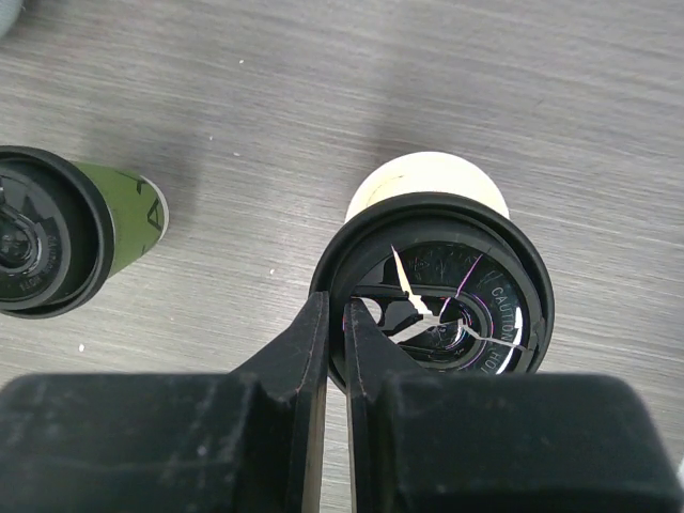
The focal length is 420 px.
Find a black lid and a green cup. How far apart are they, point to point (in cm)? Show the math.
Black lid: pixel (48, 234), depth ≈ 19.7 cm
Green cup: pixel (77, 221), depth ≈ 20.3 cm
Gap across the image ≈ 1.2 cm
Depth gap = 20.3 - 19.7 = 0.6 cm
Straight-line distance = √(gap across the image² + depth gap²) = √(1.2² + 0.6²) = 1.3 cm
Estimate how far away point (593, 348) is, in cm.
33.5
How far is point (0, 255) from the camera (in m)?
0.202
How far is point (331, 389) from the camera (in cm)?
34.5
